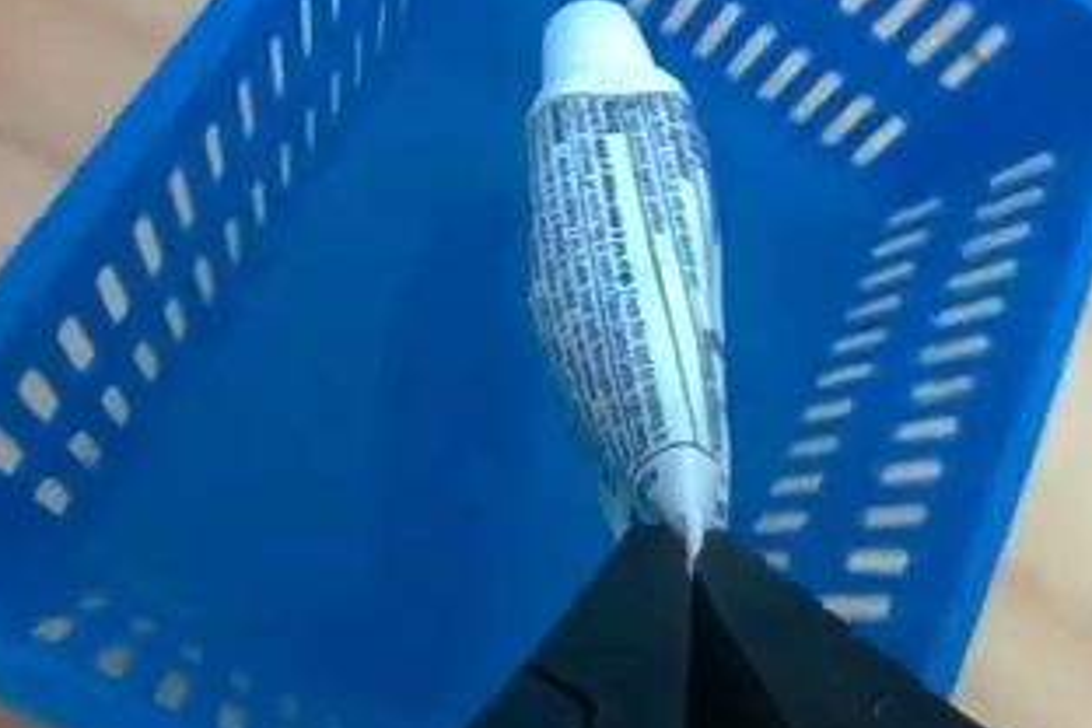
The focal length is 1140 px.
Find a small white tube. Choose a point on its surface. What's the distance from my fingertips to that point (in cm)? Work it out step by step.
Where the fingertips would meet: at (704, 576), depth ≈ 10.9 cm
Small white tube: at (624, 253), depth ≈ 12.6 cm
Ahead = object depth - fingertip depth = 12.6 - 10.9 = 1.7 cm
Right of the fingertips ≈ -0.7 cm
Down from the fingertips ≈ -3.3 cm
Total distance = √(ahead² + right² + down²) = √(1.7² + (-0.7)² + (-3.3)²) = 3.8 cm
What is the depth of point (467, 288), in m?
0.185
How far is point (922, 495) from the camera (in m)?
0.158
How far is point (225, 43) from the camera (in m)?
0.123
